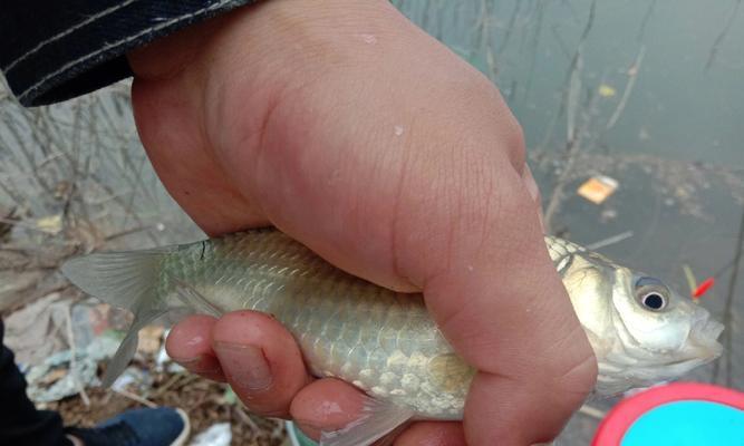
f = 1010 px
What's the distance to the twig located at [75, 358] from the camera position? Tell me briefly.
Depth: 108.4 centimeters.
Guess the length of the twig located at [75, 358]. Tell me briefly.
11.0 centimeters or so.
